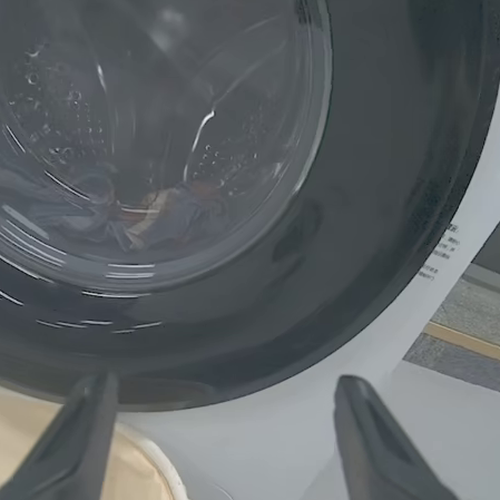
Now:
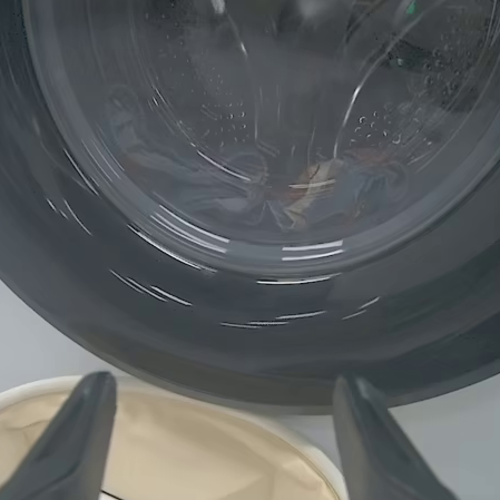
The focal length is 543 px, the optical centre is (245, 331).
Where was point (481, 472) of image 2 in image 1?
[292, 457]
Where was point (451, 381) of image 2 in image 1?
[258, 381]
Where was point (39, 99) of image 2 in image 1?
out of view
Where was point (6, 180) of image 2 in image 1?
out of view
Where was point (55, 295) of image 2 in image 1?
out of view
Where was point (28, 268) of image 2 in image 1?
out of view
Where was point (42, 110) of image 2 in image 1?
out of view
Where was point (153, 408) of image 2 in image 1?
out of view
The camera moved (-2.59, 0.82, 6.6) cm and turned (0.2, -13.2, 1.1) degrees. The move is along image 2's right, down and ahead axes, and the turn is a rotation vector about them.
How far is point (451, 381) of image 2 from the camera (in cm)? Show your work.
Same point in image 1: (258, 381)
Lens distortion: small
With the camera's turn undone = (258, 381) rotated by (-0.2, 13.2, -1.1) degrees = (387, 383)
Parallax in x = 387 - 451 = -64 px
Pixels from centre = 387 - 245 = 142 px
Depth = (focal length * move right - pixels from centre * move ahead) / parallax = (543 * (-2.59) - 142 * 6.6) / (-64) = (-1406.37 - 937.2) / (-64) = -2343.57 / (-64) = 36.6 cm
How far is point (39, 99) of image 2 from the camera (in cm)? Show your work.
Same point in image 1: out of view, so can't triangulate
Depth by eye ≈ 36.6 cm
